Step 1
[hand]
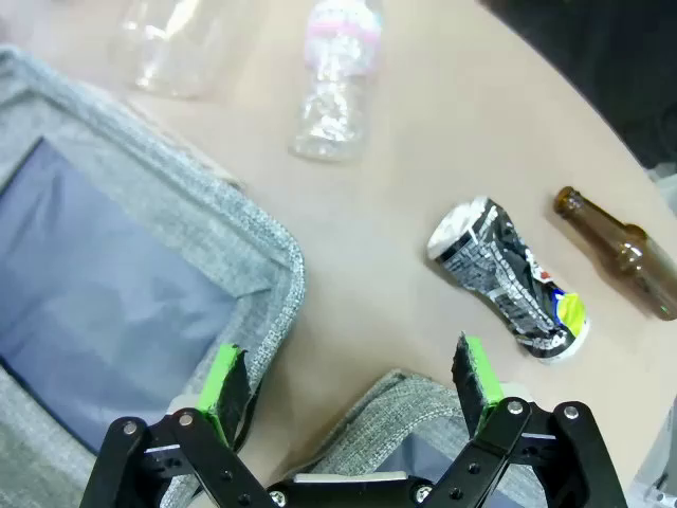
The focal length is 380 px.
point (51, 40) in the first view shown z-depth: 9.6 in
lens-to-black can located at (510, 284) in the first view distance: 9.2 in
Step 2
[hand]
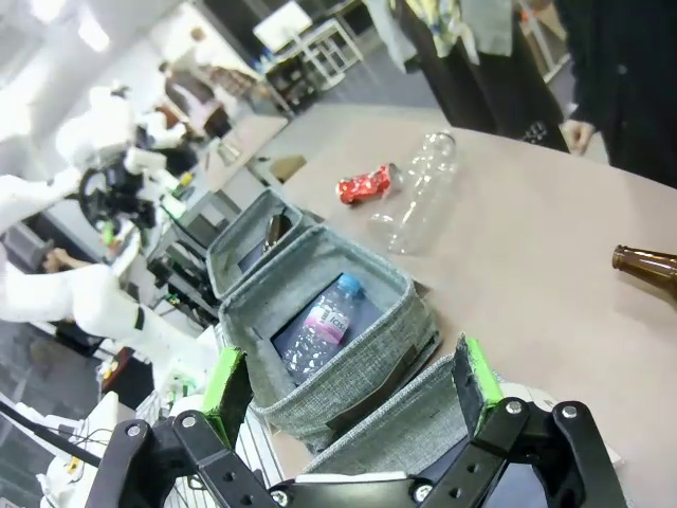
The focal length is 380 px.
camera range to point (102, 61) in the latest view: 135.5 in
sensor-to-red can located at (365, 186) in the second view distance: 28.1 in
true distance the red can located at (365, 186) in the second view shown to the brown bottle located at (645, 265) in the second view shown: 20.2 in
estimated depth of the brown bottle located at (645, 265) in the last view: 11.3 in
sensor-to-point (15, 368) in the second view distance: 119.6 in
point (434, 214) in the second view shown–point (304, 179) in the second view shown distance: 19.6 in
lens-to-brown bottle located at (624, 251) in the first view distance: 10.2 in
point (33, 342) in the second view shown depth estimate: 135.3 in
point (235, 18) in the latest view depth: 157.3 in
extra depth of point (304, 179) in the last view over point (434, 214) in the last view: 16.2 in
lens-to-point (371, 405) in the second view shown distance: 15.9 in
